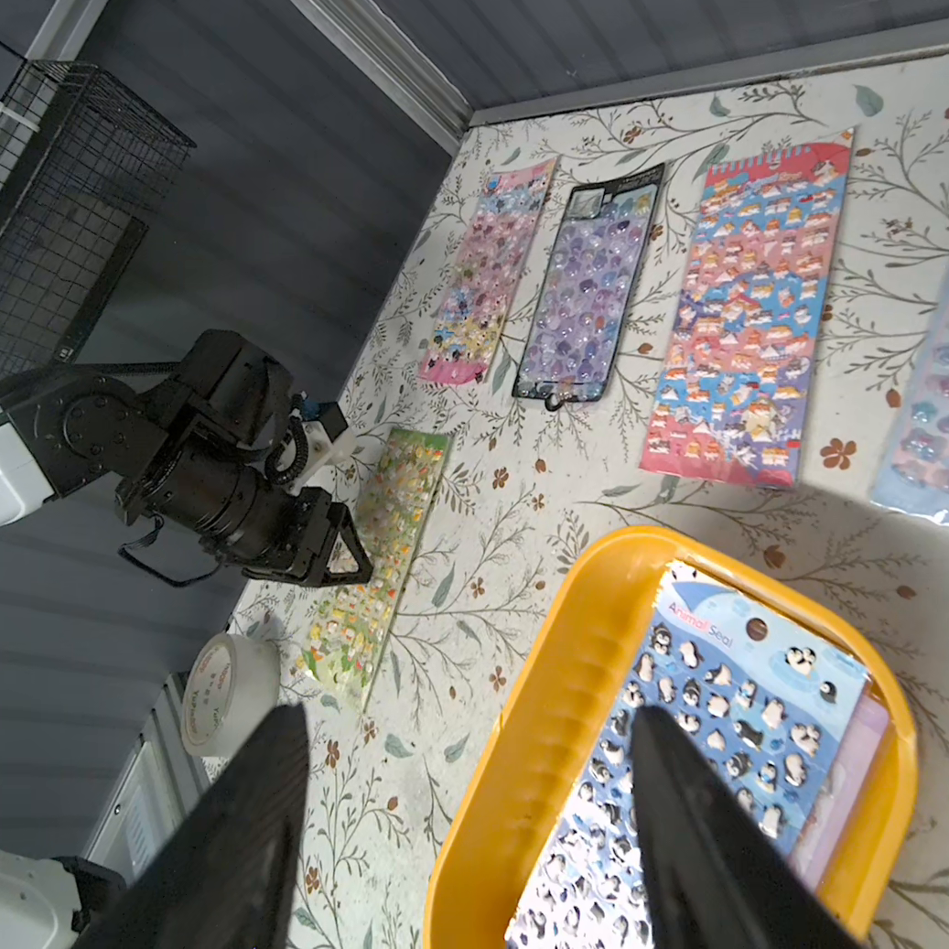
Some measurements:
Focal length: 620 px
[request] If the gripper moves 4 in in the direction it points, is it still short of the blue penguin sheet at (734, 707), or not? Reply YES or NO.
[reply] YES
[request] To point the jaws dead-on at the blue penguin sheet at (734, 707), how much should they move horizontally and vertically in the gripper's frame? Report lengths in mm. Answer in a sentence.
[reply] To center the blue penguin sheet at (734, 707) on the tool axis, the gripper moves 122 mm right and 167 mm down.
